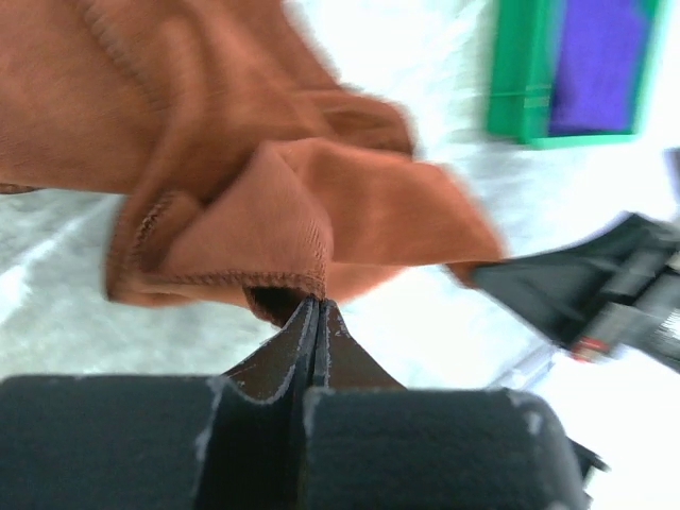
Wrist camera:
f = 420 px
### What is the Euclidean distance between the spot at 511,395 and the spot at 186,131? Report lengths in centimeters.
Best guess: 20.4 centimeters.

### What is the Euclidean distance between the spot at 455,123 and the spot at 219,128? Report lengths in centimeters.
Best guess: 25.9 centimeters.

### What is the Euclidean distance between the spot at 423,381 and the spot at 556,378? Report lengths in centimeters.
Best guess: 45.0 centimeters.

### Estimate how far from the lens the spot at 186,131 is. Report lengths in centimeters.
Depth: 20.2 centimeters.

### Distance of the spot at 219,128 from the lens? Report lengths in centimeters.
About 21.3 centimeters from the camera.

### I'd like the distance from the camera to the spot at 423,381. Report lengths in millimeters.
The depth is 465 millimeters.

